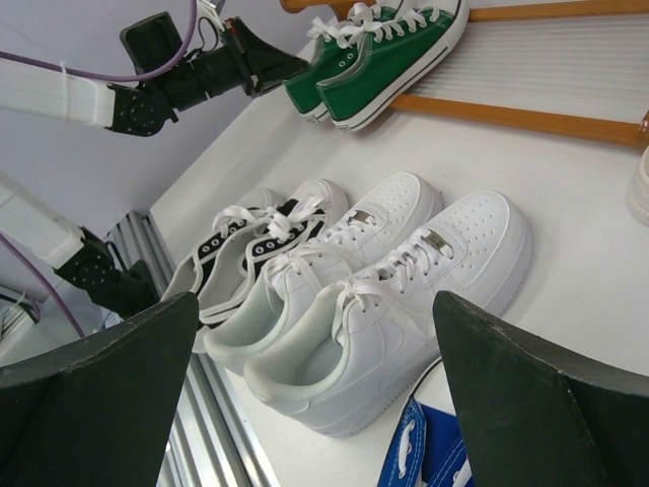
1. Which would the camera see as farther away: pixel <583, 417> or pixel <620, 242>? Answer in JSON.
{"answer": "pixel <620, 242>"}
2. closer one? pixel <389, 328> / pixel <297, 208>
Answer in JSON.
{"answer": "pixel <389, 328>"}
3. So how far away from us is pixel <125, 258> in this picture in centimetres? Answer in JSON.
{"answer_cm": 78.8}
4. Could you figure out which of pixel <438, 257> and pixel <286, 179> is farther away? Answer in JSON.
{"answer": "pixel <286, 179>"}
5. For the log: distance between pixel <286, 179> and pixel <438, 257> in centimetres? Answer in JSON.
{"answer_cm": 35.6}
